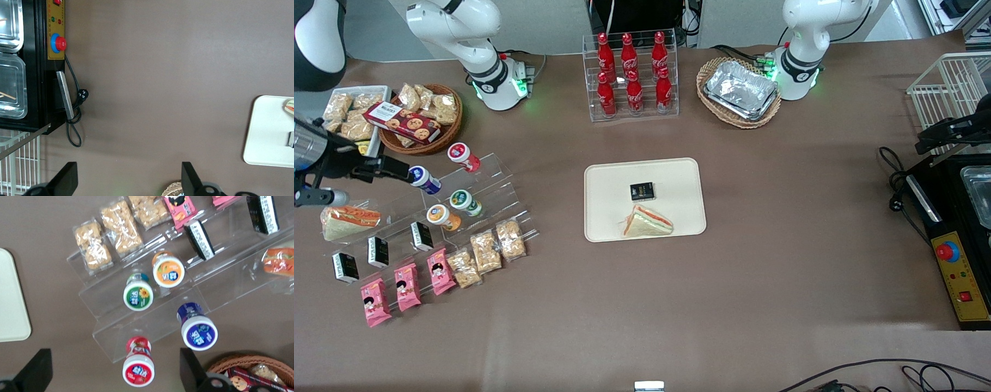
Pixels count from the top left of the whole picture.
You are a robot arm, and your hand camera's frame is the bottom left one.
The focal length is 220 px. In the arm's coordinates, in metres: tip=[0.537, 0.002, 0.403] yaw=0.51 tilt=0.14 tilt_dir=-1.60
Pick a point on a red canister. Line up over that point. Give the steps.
Red canister: pixel (138, 367)
Spot straight below the gripper: (139, 256)
Offset right in the picture ≈ 0.004 m
Offset up in the picture ≈ -0.155 m
Picture right, in the arm's axes = (cos(yaw), sin(yaw)) = (cos(0.51), sin(0.51)) = (0.873, 0.488)
Picture up, in the arm's axes = (-sin(yaw), cos(yaw)) = (-0.488, 0.873)
Move = offset right · picture right + offset up · picture up = 0.004 · (0.873, 0.488) + (-0.155) · (-0.488, 0.873) = (0.079, -0.133) m
Target = tip + move = (0.537, 0.002) + (0.079, -0.133) = (0.616, -0.131) m
Distance to move = √(0.079² + (-0.133)²) = 0.155 m
Lined up before moving (within 0.02 m)? 0.155 ≥ 0.02, so no
